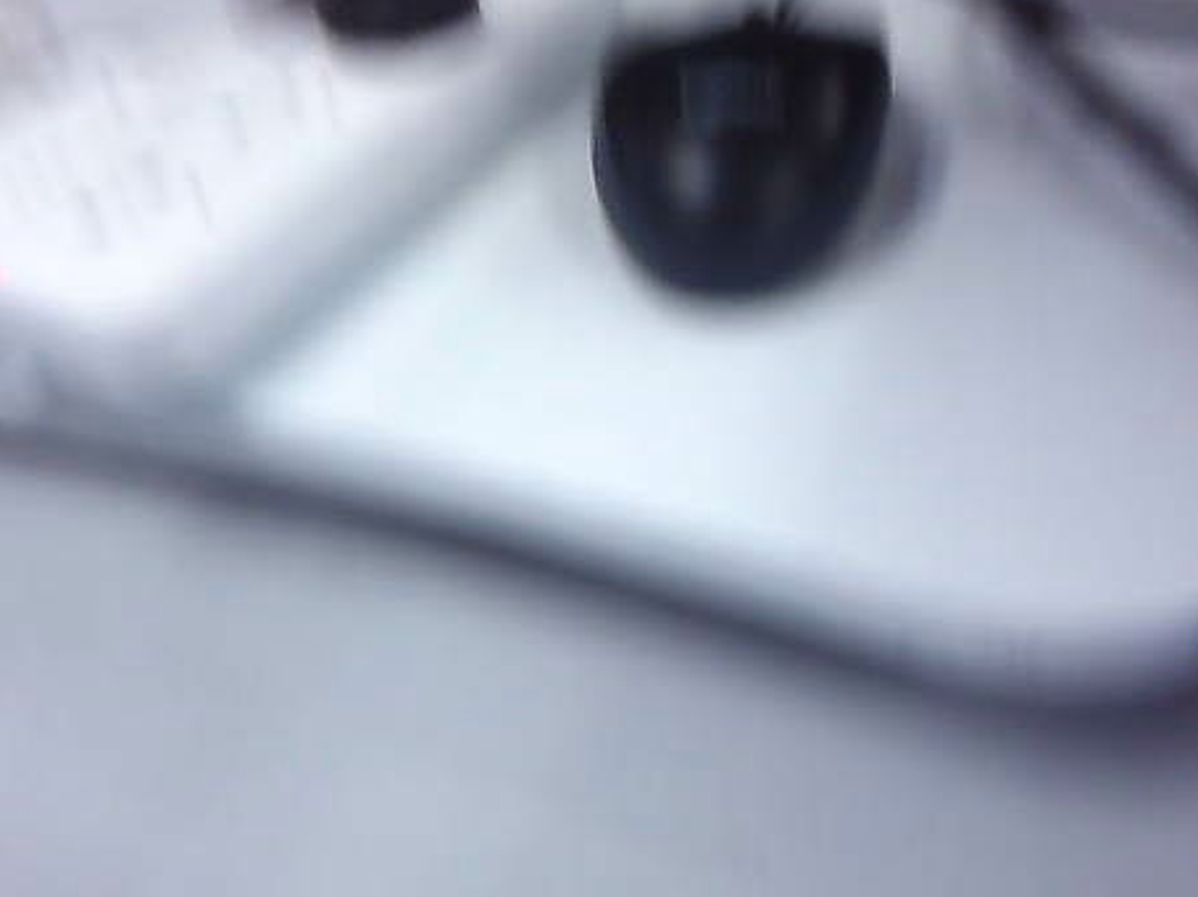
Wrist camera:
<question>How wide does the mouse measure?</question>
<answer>~6.1 centimetres</answer>
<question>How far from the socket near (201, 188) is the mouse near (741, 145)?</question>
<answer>~10.5 centimetres</answer>
